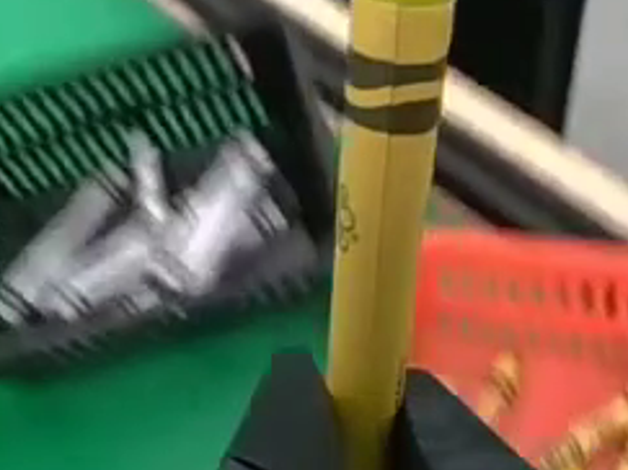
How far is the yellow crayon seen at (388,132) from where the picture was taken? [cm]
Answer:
7.7 centimetres
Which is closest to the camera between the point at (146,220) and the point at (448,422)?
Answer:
The point at (448,422)
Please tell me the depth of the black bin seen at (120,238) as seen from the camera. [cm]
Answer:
32.6 centimetres
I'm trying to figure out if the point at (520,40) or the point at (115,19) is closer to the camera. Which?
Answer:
The point at (115,19)
